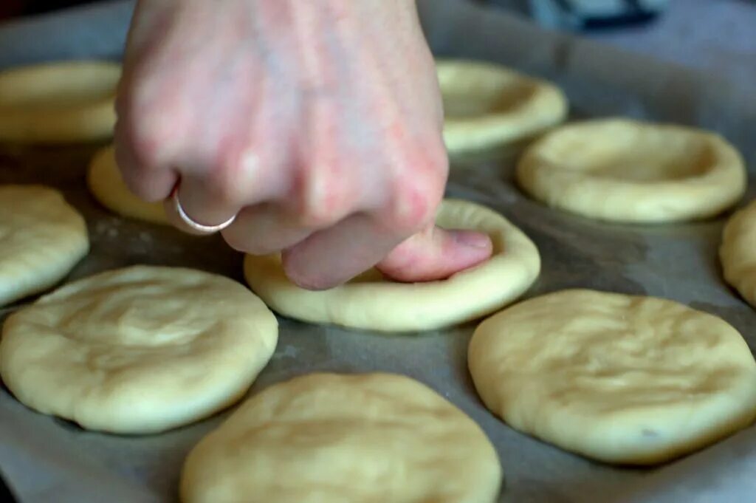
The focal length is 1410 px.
Q1. What is the depth value of pixel (622, 60)?
A1. 60.0 centimeters

Q2. What is the depth value of the round dough ball located at (344, 446)?
A2. 36.4 centimeters

Q3. What is the depth value of the silver ring located at (196, 223)?
A3. 35.2 centimeters

Q4. What is the depth value of the flattened dough disc located at (412, 297)?
A4. 42.8 centimeters

Q5. What is the depth value of pixel (303, 253)?
A5. 36.7 centimeters

